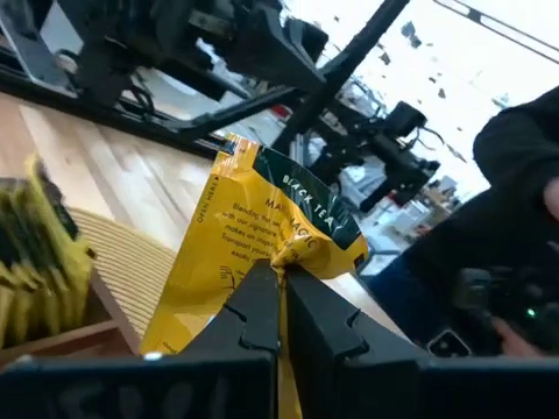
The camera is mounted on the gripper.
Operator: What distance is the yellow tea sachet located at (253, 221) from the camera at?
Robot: ~0.111 m
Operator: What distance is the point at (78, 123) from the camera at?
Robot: ~0.408 m
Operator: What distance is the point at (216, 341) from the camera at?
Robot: ~0.062 m
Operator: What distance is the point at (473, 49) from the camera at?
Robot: ~3.692 m
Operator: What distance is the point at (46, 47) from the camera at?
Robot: ~0.444 m
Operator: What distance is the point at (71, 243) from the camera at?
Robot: ~0.138 m
